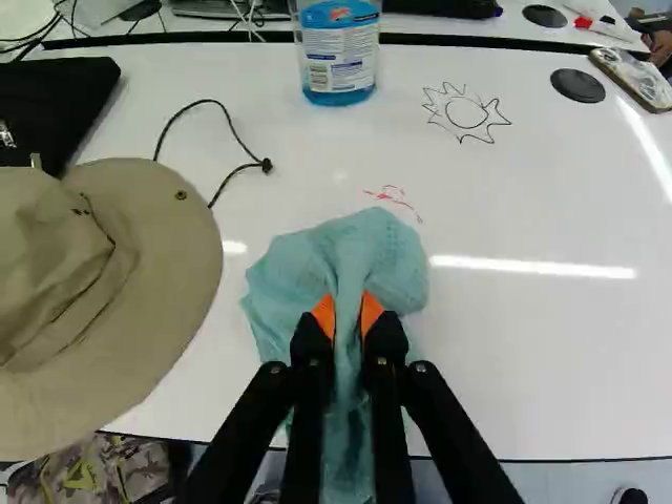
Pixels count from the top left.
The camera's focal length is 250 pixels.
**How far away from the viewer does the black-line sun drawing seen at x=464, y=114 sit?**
Roughly 14.5in.

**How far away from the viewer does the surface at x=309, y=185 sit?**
Roughly 12.5in.

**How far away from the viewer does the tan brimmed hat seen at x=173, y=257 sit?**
Roughly 10.5in.

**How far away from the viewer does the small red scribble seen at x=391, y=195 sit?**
Roughly 12.2in.

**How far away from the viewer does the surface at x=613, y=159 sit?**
Roughly 13.1in.

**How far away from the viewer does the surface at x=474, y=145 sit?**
Roughly 13.6in.

